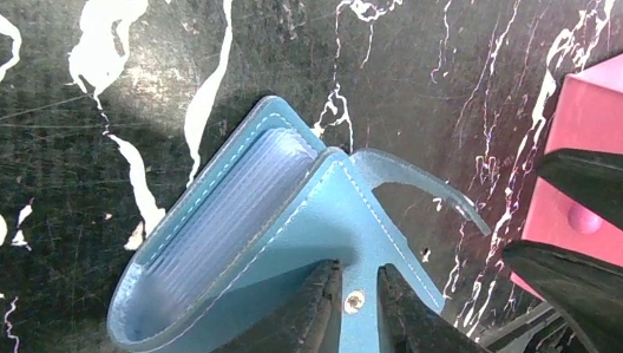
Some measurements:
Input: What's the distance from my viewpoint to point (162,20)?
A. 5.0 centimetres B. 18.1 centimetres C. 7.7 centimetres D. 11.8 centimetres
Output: D
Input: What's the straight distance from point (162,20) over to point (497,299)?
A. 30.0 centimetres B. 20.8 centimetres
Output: A
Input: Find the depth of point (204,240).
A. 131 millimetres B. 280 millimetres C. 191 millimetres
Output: A
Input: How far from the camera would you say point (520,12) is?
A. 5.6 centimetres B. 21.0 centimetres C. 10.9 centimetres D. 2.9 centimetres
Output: B
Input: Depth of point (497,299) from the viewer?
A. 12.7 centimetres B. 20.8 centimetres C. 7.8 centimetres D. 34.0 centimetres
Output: D
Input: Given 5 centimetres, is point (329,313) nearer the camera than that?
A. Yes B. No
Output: B
